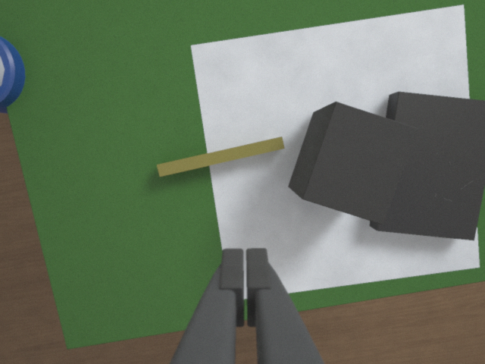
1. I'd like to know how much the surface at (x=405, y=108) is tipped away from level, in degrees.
Around 0 degrees.
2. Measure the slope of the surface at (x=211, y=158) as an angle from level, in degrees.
Around 0 degrees.
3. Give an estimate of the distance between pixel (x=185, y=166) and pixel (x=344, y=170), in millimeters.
Around 178 millimeters.
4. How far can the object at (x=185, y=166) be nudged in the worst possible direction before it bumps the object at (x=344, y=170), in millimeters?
Around 21 millimeters.
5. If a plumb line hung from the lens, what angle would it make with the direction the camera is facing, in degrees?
Around 6 degrees.
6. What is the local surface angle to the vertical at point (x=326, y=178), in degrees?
Around 90 degrees.
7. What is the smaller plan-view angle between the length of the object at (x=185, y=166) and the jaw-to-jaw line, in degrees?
Around 12 degrees.
